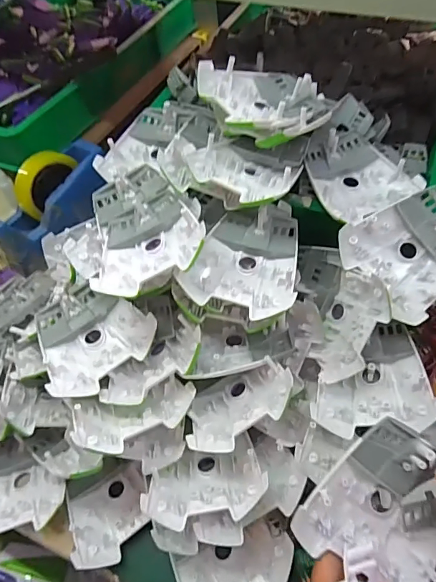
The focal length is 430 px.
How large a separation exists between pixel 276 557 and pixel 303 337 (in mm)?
189

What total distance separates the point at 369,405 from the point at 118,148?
362 mm

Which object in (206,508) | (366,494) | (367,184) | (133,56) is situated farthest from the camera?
(133,56)

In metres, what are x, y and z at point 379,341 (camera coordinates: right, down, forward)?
(0.152, 0.047, 0.397)

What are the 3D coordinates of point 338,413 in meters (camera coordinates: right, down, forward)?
(0.105, 0.105, 0.372)

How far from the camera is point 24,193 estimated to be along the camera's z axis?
0.591m

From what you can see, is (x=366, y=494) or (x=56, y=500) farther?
(x=56, y=500)

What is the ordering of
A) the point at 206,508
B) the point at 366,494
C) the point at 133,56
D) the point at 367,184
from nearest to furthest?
1. the point at 366,494
2. the point at 206,508
3. the point at 367,184
4. the point at 133,56

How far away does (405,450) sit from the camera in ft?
1.003

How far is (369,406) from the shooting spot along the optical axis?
37.0 cm

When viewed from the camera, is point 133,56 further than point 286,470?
Yes

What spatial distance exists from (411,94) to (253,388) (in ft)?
1.330

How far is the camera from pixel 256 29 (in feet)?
1.785

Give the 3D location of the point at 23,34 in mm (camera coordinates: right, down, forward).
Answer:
(-369, -492, 811)

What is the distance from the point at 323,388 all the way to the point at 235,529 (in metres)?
0.138

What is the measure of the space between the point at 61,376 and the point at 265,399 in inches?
7.03

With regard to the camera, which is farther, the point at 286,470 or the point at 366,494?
the point at 286,470

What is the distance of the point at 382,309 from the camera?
361 millimetres

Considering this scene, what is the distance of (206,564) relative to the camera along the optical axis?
15.71 inches

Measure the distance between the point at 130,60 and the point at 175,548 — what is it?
711mm

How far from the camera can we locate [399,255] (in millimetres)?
381

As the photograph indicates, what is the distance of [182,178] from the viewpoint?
1.295 feet

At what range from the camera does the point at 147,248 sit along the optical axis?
1.283ft
